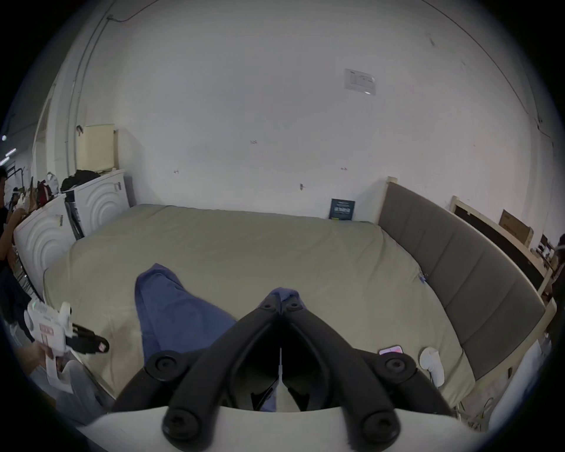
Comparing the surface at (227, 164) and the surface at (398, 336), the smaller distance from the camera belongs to the surface at (398, 336).
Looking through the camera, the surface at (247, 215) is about 106.9 cm away.
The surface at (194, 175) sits 113.3 cm from the camera.
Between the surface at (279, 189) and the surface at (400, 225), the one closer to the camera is the surface at (400, 225).
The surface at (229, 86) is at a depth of 84.2 cm.
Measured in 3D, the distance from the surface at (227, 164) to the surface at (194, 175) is 29.1 cm.
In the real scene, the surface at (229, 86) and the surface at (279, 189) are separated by 83.2 cm, point to point.
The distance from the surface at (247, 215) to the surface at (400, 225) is 92.4 cm.
